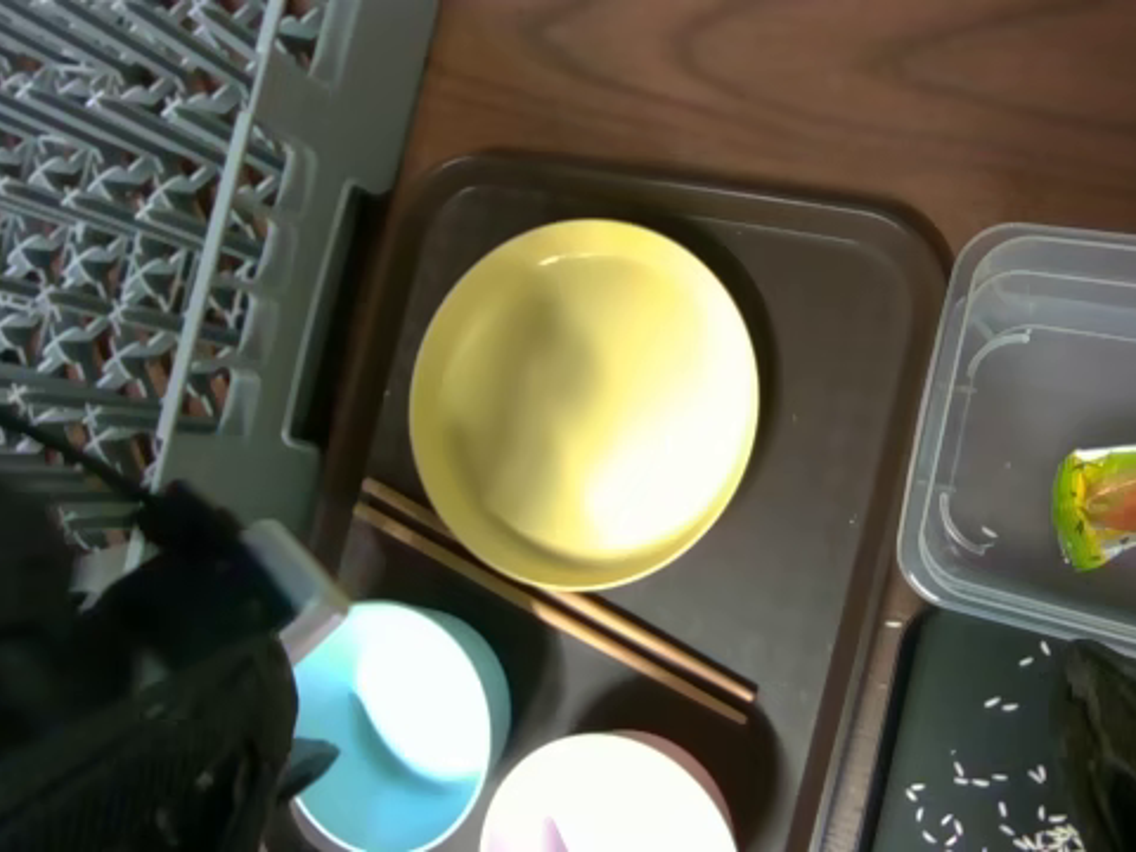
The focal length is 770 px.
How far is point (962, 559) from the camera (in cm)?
34.1
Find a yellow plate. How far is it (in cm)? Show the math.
Pixel: (583, 422)
Endpoints: (583, 221), (583, 588)
Span in pixels = 588 - 221 = 367 px
True span ≈ 18.6 cm
Distance from the camera = focal length * true span / span in pixels = 770 * 18.6 / 367 = 39.0 cm
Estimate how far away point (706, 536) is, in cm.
38.0
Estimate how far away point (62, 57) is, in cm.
50.6
